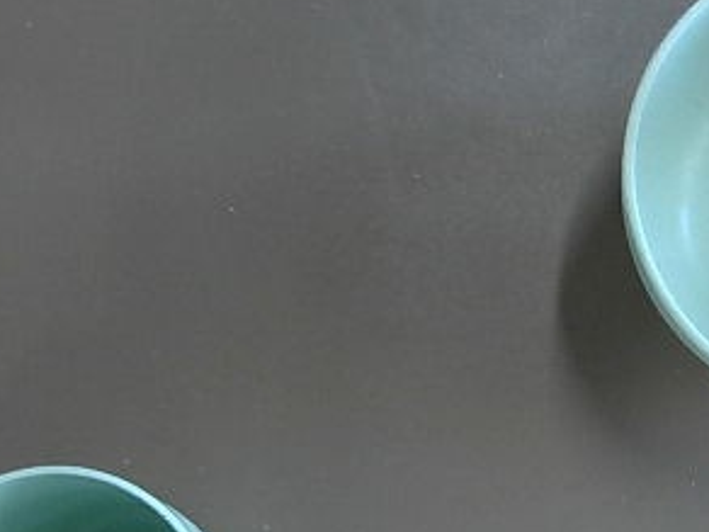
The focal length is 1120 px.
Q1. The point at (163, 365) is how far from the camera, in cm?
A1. 35.1

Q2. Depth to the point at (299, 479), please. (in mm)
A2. 343

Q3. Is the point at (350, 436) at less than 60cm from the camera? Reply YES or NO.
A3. YES

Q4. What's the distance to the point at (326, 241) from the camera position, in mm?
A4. 357

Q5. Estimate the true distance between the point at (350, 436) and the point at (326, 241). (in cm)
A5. 6.2

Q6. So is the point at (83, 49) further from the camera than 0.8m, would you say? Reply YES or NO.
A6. NO

